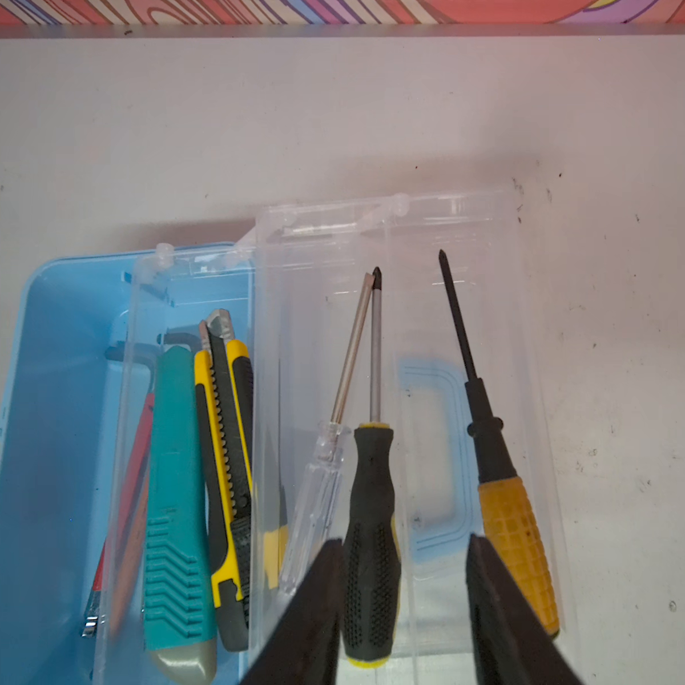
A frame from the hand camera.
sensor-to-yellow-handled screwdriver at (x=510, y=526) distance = 15.4 cm.
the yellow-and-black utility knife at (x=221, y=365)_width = 2.3 cm.
